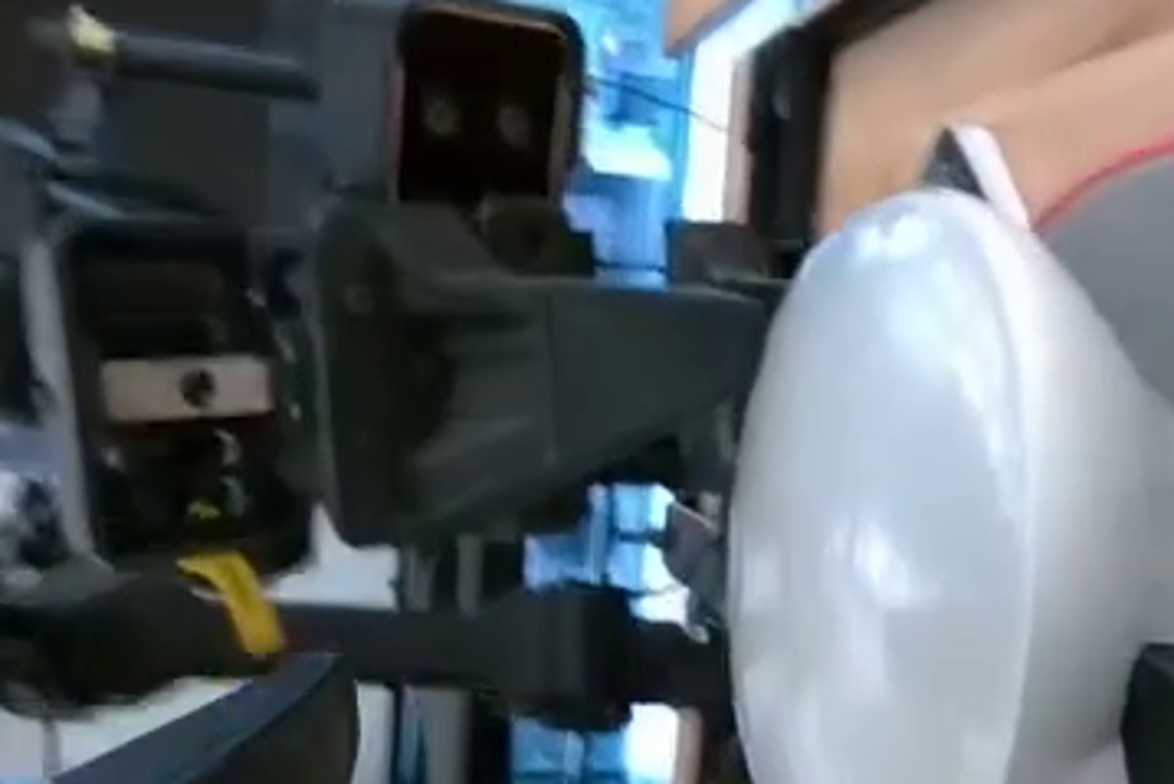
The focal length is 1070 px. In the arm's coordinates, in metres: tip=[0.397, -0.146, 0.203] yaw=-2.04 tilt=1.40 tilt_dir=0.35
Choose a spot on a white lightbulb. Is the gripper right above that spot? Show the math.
White lightbulb: pixel (916, 542)
Spot straight below the gripper: (879, 701)
Offset right in the image ≈ 0.011 m
Offset up in the image ≈ 0.014 m
Image right, in the arm's axes = (cos(yaw), sin(yaw)) = (cos(-2.04), sin(-2.04)) = (-0.452, -0.892)
Image up, in the arm's axes = (-sin(yaw), cos(yaw)) = (0.892, -0.452)
Move = offset right × image right + offset up × image up = 0.011 × (-0.452, -0.892) + 0.014 × (0.892, -0.452) = (0.008, -0.016) m
Goal = tip + move = (0.397, -0.146) + (0.008, -0.016) = (0.405, -0.162) m
Distance to move = √(0.008² + (-0.016)²) = 0.018 m
Lined up (within 0.02 m)? 0.018 < 0.02, so yes
